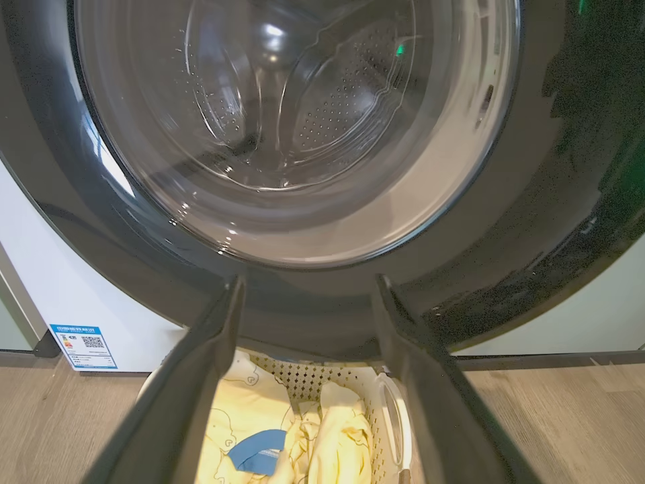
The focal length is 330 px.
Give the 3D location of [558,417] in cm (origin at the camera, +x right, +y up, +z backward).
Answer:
(42.4, -31.5, -59.7)

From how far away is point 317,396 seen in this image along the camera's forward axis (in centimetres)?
47.9

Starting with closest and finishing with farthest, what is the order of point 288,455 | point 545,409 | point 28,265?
point 28,265
point 288,455
point 545,409

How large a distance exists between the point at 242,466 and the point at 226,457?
0.082 feet

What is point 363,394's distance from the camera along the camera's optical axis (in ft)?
1.487

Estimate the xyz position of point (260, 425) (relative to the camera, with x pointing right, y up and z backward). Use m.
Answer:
(-0.084, -0.247, -0.441)

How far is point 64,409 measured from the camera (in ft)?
1.608

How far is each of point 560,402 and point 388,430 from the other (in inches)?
17.40

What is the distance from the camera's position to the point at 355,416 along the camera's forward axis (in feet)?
1.414

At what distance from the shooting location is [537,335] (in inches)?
21.60

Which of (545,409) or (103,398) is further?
(545,409)

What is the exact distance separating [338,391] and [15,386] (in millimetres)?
531

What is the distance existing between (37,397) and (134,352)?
0.639 feet

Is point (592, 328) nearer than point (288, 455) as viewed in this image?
No

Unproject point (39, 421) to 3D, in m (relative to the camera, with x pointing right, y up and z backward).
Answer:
(-0.431, -0.275, -0.471)

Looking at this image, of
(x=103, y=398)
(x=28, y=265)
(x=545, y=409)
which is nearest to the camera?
(x=28, y=265)

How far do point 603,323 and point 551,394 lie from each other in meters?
0.177

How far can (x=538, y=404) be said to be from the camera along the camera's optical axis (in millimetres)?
612

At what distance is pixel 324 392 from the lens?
0.459 m

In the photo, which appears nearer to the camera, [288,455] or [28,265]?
[28,265]

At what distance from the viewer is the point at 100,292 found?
39.5cm

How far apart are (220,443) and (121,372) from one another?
0.245 metres

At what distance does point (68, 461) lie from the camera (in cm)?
43.5
